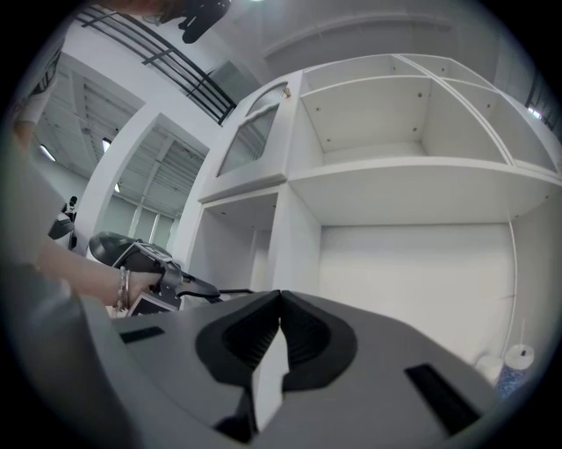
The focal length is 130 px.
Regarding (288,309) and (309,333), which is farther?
(288,309)

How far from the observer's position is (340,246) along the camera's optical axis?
0.356 m

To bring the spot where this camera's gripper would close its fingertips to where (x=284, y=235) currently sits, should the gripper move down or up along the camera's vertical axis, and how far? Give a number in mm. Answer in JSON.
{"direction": "up", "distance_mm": 36}

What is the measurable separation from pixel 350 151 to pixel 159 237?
7210 millimetres

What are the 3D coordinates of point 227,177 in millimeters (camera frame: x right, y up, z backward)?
(-126, 108, -285)

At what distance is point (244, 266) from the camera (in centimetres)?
46.7

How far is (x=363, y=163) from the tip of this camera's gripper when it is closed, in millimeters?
181

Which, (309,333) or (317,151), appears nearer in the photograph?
(309,333)

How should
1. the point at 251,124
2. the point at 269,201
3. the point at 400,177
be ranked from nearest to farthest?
the point at 400,177 < the point at 269,201 < the point at 251,124

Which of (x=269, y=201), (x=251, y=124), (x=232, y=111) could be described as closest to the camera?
(x=269, y=201)

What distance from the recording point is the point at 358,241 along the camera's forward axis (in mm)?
334

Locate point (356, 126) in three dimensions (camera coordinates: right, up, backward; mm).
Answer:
(243, 320, -343)

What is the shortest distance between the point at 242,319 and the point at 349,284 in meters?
0.339

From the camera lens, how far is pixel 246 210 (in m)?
0.314

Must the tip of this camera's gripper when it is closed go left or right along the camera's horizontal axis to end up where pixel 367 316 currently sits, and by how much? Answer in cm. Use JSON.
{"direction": "right", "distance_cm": 5.5}

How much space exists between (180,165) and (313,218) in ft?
9.789

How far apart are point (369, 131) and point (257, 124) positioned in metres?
0.366

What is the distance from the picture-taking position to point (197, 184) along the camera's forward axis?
1.203 meters

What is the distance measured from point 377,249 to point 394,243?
0.166ft

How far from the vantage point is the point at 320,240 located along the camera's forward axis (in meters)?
0.390

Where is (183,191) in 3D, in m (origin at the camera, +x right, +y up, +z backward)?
(-2.734, 0.904, -3.140)

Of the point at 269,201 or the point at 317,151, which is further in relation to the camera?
the point at 317,151

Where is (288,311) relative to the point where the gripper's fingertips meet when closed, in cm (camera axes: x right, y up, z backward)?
(1.2, -1.5, 1.5)

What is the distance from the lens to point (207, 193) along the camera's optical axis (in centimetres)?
31.9

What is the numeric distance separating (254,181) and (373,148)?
453 millimetres

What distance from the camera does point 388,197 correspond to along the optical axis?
0.191m

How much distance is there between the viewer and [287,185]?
0.208m
